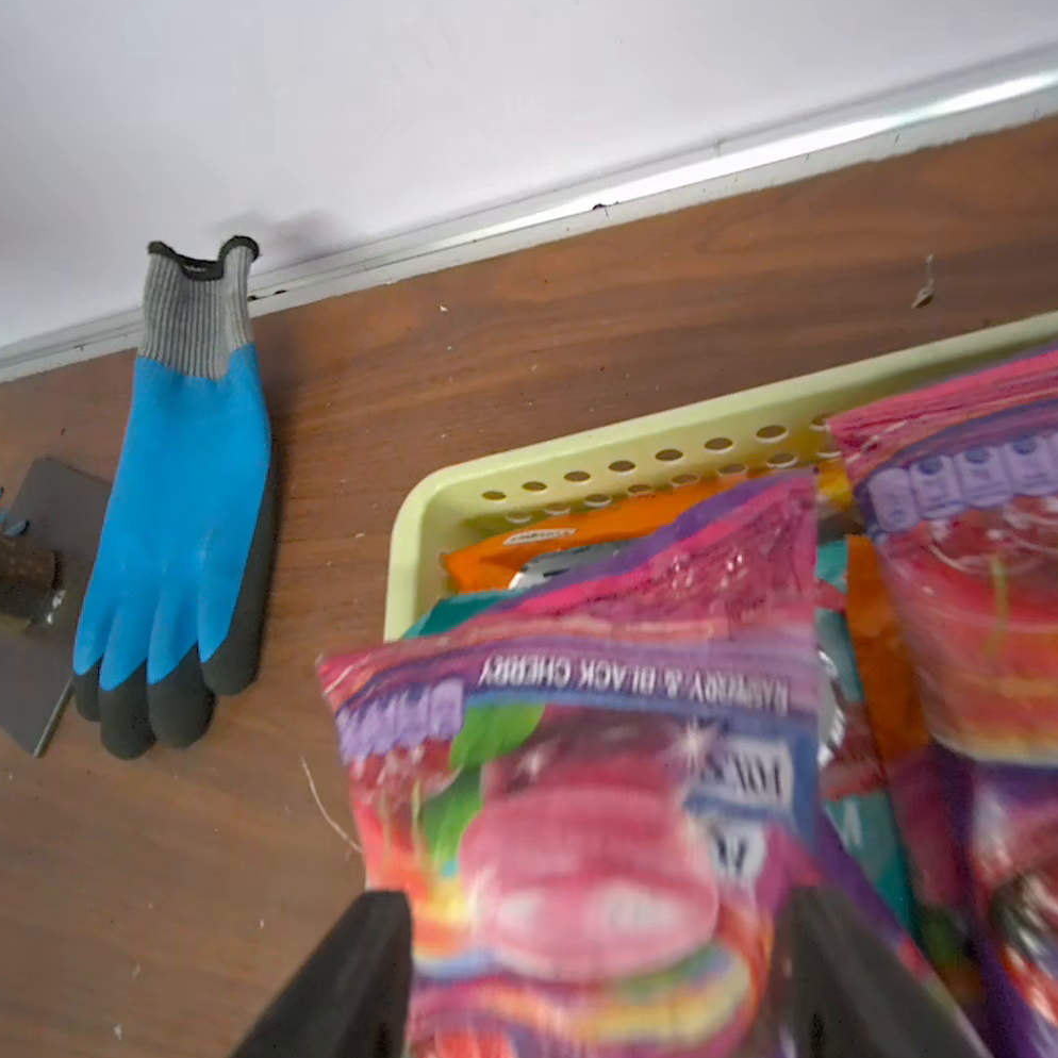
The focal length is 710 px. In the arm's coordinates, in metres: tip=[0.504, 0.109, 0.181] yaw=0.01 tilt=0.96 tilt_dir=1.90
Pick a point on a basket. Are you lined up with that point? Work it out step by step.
Basket: at (760, 429)
Where the gripper would land if it went straight down: (665, 917)
Gap right in the image ≈ 0.022 m
Gap up in the image ≈ 0.115 m
Image right, in the arm's axes = (cos(yaw), sin(yaw)) = (cos(0.01), sin(0.01)) = (1.000, 0.010)
Image up, in the arm's axes = (-sin(yaw), cos(yaw)) = (-0.010, 1.000)
Move = gap right * image right + gap up * image up = 0.022 * (1.000, 0.010) + 0.115 * (-0.010, 1.000) = (0.021, 0.115) m
Target = tip + move = (0.504, 0.109) + (0.021, 0.115) = (0.525, 0.224) m
Distance to move = sqrt(0.021^2 + 0.115^2) = 0.117 m
Lined up (within 0.02 m)? 0.117 >= 0.02, so no
